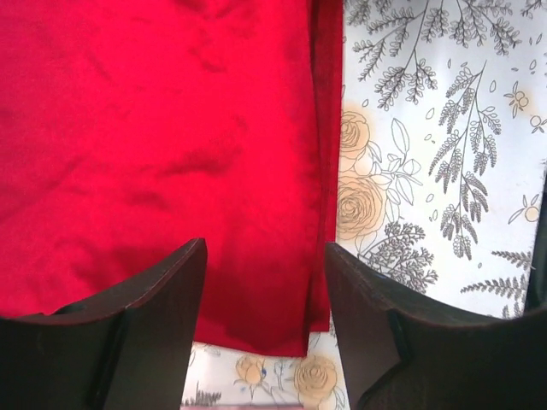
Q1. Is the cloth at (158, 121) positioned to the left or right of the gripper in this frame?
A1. left

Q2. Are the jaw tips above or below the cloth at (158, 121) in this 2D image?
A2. below

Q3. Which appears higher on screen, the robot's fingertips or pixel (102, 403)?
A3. the robot's fingertips

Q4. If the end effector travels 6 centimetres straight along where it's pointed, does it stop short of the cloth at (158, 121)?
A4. yes

